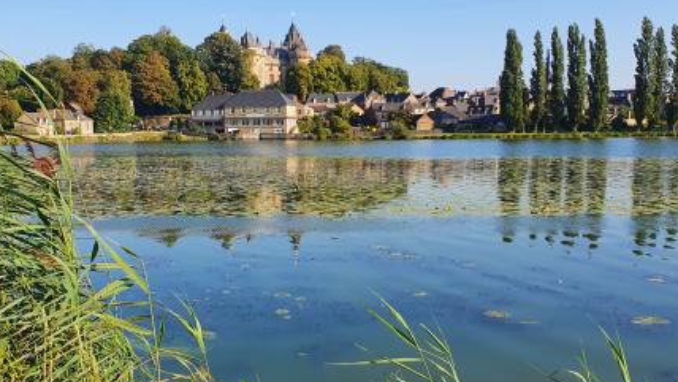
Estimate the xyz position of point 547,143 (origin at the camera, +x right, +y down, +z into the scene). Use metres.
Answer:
(20.84, -4.72, 71.97)

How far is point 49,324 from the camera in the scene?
4071 mm

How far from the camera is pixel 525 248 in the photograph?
14085 millimetres

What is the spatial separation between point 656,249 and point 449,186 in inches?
569

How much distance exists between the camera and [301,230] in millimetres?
16662

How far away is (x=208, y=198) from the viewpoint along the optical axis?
2418 cm

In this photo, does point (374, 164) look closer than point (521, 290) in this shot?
No

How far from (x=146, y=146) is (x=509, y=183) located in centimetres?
5852

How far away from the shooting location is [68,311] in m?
4.11

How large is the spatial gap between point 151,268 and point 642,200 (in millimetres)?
15813

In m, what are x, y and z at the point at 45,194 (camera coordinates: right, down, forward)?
(-1.88, 0.02, 4.60)

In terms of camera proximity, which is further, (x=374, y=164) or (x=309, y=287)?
(x=374, y=164)

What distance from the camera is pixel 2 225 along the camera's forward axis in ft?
14.1

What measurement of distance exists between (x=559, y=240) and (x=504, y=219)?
331 cm

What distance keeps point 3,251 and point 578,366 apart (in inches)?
215

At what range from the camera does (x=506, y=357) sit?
7.42 metres

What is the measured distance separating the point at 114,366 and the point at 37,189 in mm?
1316

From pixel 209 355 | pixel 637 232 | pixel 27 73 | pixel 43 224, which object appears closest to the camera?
pixel 27 73

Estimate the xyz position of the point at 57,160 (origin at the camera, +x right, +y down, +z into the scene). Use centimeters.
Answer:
(-185, -20, 473)

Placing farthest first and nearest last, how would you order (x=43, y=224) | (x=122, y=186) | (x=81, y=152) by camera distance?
(x=81, y=152) > (x=122, y=186) > (x=43, y=224)

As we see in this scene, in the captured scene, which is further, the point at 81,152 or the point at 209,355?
the point at 81,152

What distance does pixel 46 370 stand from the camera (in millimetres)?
3926

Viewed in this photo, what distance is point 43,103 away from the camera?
4.17m
